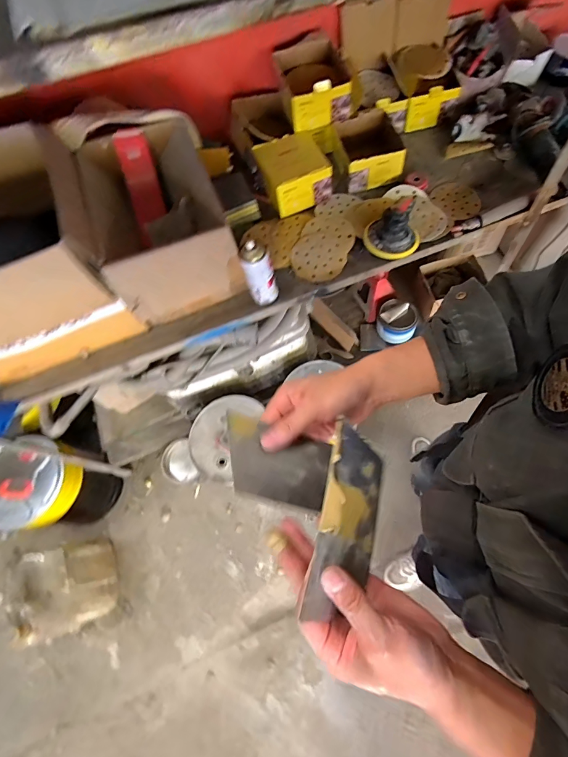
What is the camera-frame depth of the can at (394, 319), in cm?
140.6
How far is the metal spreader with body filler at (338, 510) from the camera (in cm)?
29.5
